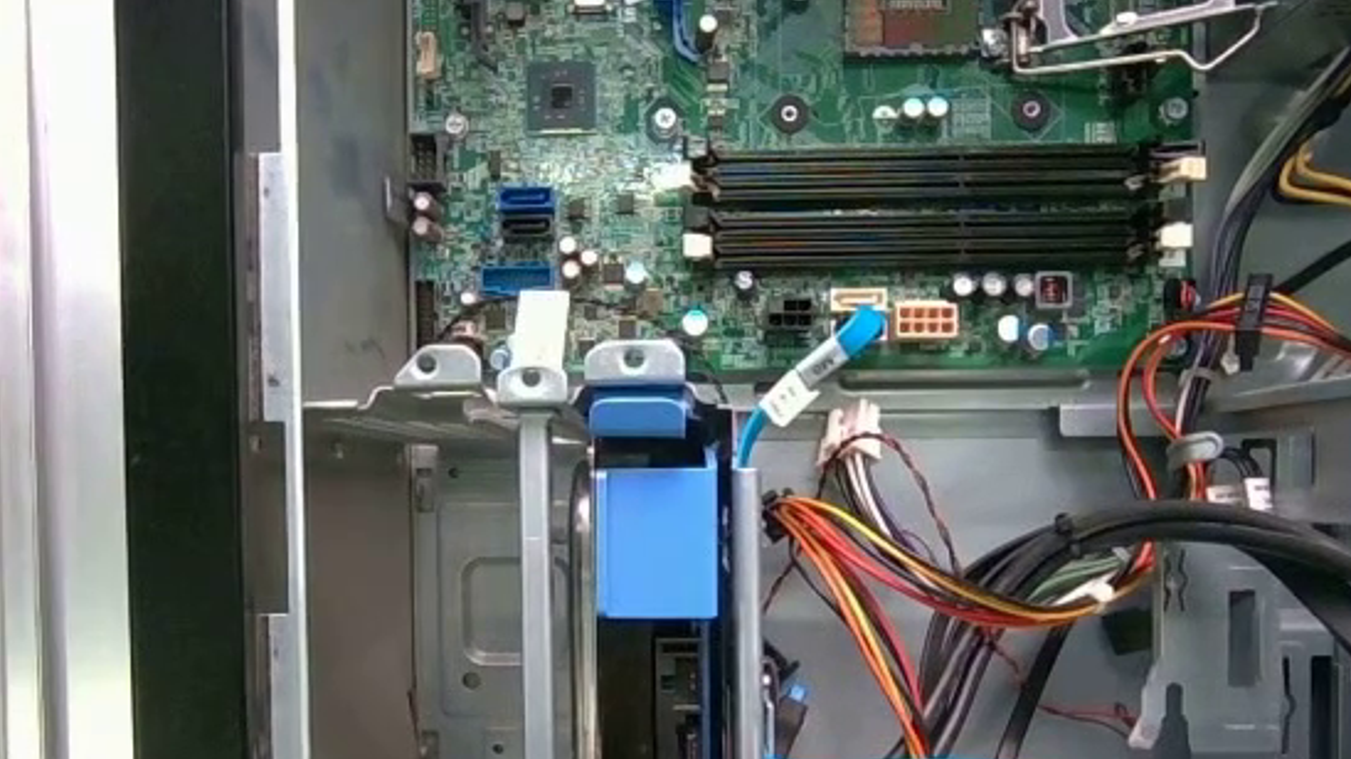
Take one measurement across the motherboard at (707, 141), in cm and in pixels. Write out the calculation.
Physical span ≈ 23.6 cm
Edges: (412, 141), (1191, 141)
Span in the image = 1191 - 412 = 779 px
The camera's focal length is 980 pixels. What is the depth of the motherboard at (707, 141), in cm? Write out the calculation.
Depth = focal length · physical span / span in the image = 980 · 23.6 / 779 = 29.7 cm
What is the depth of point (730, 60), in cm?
30.4
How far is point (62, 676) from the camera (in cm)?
33.7
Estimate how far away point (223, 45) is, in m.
0.154
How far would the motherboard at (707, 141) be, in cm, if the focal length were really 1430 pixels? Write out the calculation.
Depth = focal length · physical span / span in the image = 1430 · 23.6 / 779 = 43.3 cm
